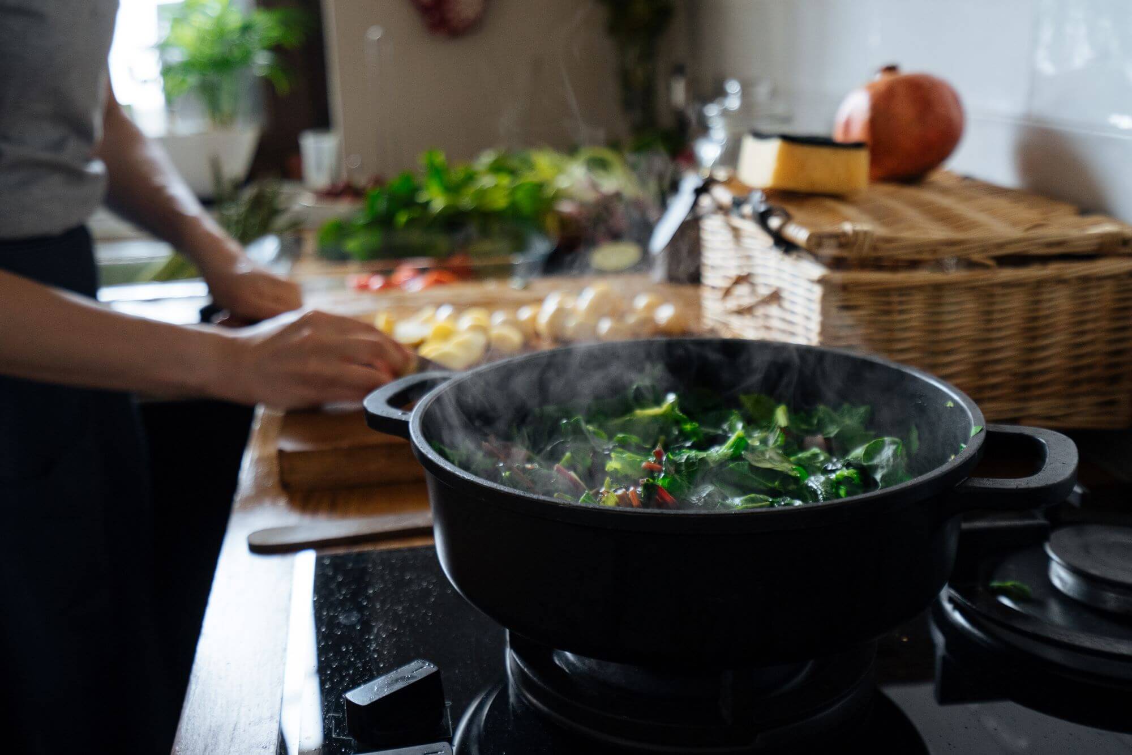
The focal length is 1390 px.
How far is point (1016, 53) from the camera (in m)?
1.192
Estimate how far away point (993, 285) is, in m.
1.003
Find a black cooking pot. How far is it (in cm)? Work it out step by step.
Location: (711, 554)
Edges: (433, 509), (1062, 498)
Size in the image = √((1062 − 433)² + (509 − 498)²) = 629 px
Physical size ≈ 30.9 cm
Depth = focal length × physical size / size in the image = 1390 × 30.9 / 629 = 68.3 cm
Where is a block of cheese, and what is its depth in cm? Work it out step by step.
Location: (802, 163)
Edges: (739, 159), (867, 169)
Size in the image = √((867 − 739)² + (169 − 159)²) = 128 px
Physical size ≈ 10.7 cm
Depth = focal length × physical size / size in the image = 1390 × 10.7 / 128 = 116.2 cm
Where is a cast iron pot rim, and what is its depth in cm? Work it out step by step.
Location: (644, 515)
Edges: (413, 451), (979, 451)
Size in the image = 979 − 413 = 566 px
Physical size ≈ 27.2 cm
Depth = focal length × physical size / size in the image = 1390 × 27.2 / 566 = 66.8 cm
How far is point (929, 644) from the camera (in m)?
0.822
